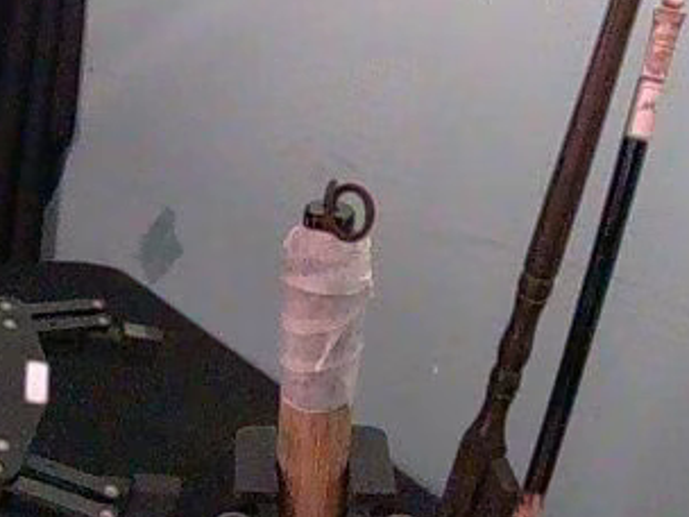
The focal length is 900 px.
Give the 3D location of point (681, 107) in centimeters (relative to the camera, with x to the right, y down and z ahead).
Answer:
(17.3, -7.9, 47.1)

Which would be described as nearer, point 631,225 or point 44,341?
point 44,341

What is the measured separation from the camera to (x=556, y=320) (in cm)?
53.2

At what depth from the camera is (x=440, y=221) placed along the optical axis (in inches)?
23.13

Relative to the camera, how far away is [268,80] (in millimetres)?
703

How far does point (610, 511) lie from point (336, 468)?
40.9 cm

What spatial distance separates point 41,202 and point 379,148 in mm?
486

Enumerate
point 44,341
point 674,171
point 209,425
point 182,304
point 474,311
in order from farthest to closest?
1. point 182,304
2. point 209,425
3. point 474,311
4. point 674,171
5. point 44,341

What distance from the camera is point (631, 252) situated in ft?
1.628

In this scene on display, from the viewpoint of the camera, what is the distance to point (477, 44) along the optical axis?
55.9cm

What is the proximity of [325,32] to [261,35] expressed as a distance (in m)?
0.074

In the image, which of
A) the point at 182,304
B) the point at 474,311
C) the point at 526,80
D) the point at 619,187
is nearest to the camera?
the point at 619,187

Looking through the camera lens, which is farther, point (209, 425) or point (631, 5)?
point (209, 425)

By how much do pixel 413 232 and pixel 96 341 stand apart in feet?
0.905

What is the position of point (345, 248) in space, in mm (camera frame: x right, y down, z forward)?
(0, -2, 128)

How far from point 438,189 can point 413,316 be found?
0.088 meters

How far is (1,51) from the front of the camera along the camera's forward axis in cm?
88.1

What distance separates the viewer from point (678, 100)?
471 millimetres

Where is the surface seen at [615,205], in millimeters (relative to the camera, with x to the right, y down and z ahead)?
(93, -19, 317)

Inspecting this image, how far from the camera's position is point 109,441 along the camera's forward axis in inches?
22.53

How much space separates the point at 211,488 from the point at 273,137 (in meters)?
0.282

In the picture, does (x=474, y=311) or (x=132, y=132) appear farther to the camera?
(x=132, y=132)

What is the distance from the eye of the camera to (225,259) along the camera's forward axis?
2.476 ft
